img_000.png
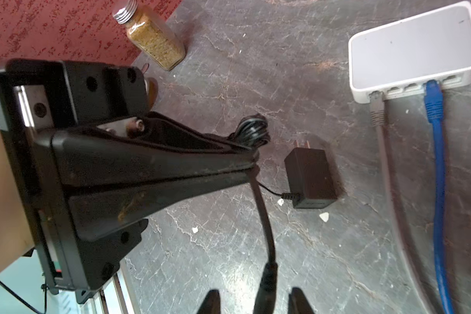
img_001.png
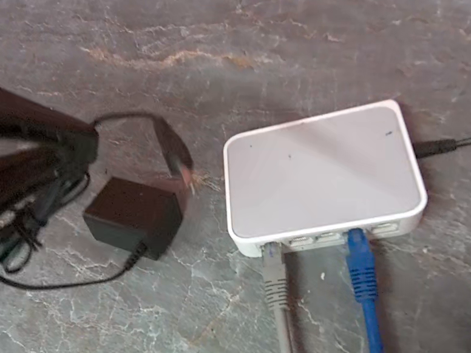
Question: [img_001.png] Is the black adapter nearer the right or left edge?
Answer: Left.

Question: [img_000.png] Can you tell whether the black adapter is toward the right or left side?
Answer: Right.

